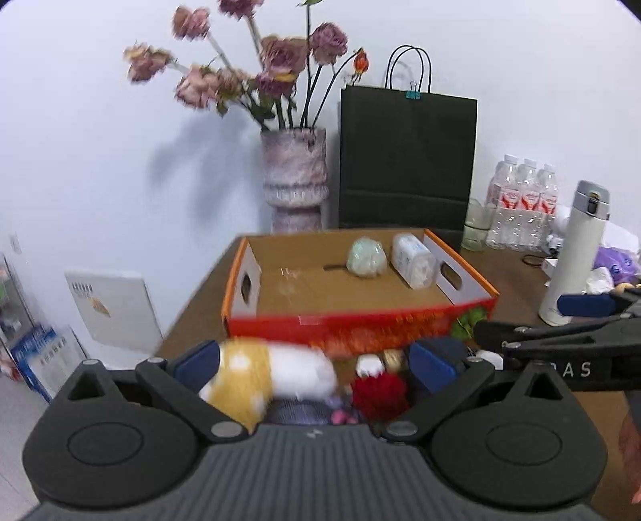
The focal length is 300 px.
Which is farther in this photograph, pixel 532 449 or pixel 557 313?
pixel 557 313

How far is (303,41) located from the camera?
0.341 meters

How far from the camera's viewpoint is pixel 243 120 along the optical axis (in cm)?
57.6

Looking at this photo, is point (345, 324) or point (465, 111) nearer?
point (345, 324)

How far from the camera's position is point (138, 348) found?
3.065ft

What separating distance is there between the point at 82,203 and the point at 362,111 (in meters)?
0.825

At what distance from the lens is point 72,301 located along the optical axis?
2.889ft

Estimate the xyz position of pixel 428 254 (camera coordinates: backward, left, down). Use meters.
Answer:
(-0.436, -0.172, -0.021)

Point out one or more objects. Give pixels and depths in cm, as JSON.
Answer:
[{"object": "red pompom", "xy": [380, 391], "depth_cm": 25.0}, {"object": "white packet", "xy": [412, 261], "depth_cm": 44.0}, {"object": "yellow-and-white plush", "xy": [264, 377], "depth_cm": 25.3}, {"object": "black paper bag", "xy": [406, 160], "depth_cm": 49.2}, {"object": "white thermos", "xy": [572, 257], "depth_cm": 30.5}, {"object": "open cardboard box", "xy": [360, 297], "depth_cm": 44.1}]

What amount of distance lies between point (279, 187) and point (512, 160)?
0.503 metres

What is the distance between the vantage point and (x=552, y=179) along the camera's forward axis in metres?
0.524

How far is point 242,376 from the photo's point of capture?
0.244 m

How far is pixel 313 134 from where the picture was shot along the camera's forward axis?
47.6cm

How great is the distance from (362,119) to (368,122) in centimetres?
1.1

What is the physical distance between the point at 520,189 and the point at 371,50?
0.438 m

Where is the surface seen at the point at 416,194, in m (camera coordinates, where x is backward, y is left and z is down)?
(-0.515, -0.183, -0.136)

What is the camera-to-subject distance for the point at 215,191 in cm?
65.6

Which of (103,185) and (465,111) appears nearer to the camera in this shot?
(465,111)
